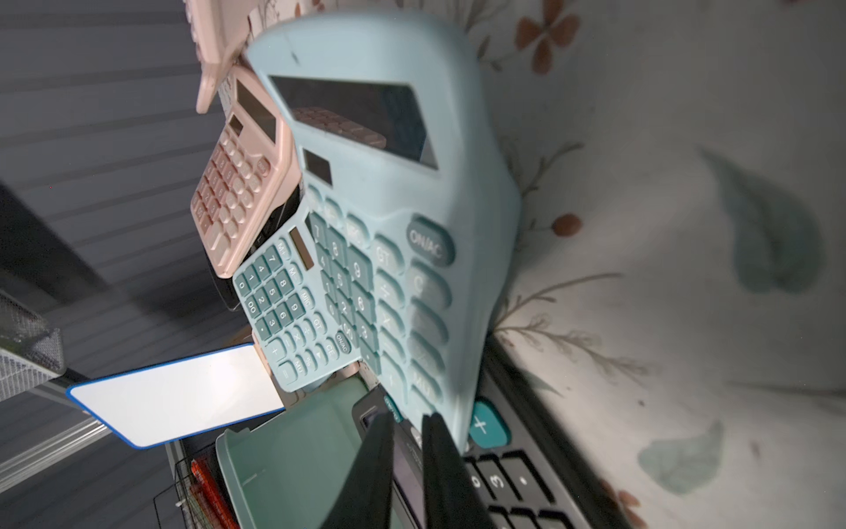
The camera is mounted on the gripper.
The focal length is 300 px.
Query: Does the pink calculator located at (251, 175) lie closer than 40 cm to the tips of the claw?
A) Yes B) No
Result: A) Yes
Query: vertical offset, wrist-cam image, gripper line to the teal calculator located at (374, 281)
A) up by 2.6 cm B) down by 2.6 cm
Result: A) up by 2.6 cm
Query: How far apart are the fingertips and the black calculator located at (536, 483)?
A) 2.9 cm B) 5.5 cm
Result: B) 5.5 cm
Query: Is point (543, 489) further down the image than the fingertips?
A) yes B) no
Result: A) yes
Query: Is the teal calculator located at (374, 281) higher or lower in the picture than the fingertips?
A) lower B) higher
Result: B) higher
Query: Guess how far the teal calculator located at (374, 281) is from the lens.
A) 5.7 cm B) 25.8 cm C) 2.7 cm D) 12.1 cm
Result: D) 12.1 cm
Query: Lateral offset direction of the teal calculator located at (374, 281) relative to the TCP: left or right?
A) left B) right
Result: A) left
